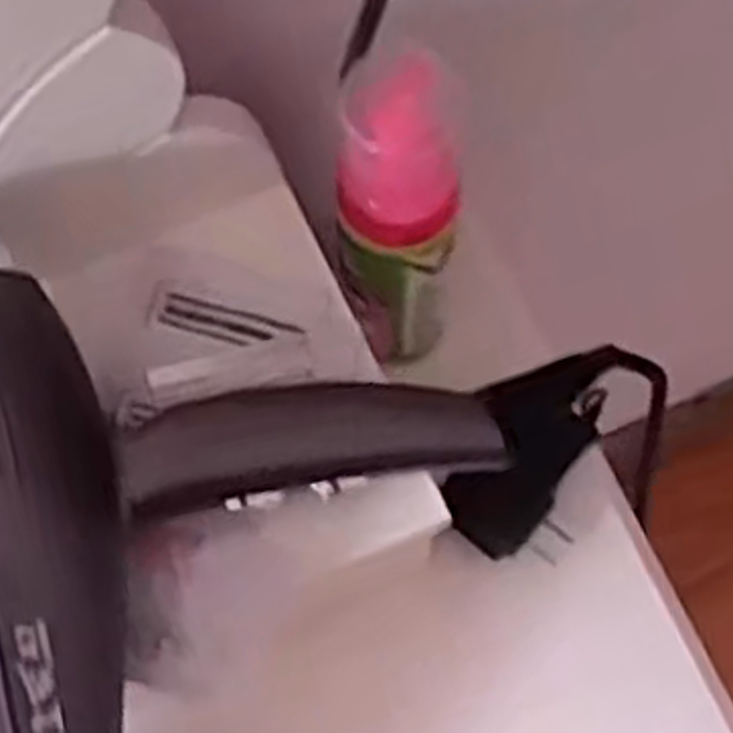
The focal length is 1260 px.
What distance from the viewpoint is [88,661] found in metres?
0.353

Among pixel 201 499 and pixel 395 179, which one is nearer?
pixel 201 499

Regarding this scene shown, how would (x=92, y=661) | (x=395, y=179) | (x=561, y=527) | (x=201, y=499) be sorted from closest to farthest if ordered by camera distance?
1. (x=92, y=661)
2. (x=201, y=499)
3. (x=395, y=179)
4. (x=561, y=527)

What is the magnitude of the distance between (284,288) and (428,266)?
0.065m

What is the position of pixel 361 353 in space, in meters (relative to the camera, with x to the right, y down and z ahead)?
(-0.002, -0.004, 0.436)

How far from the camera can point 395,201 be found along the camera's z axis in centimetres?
44.4

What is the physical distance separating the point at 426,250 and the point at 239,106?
0.275 ft

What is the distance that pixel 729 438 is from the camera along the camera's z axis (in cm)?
114.3

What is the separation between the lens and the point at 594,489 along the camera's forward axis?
539 mm

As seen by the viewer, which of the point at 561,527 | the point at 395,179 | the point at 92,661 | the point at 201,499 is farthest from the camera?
the point at 561,527

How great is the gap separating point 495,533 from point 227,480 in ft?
0.553

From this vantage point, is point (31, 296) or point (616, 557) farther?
point (616, 557)

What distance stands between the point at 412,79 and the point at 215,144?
0.073 meters

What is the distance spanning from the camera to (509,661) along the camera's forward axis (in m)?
0.523

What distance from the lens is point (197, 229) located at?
44.5 centimetres

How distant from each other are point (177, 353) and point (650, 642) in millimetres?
238

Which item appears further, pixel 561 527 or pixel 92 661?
pixel 561 527

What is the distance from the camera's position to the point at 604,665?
1.706 ft

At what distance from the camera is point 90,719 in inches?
13.72

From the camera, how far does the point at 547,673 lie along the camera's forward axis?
1.711 feet

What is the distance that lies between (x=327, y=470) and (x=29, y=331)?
0.101m

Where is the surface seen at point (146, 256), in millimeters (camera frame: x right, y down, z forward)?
(-75, -36, 441)

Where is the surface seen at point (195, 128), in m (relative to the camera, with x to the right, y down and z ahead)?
(-0.058, -0.080, 0.447)
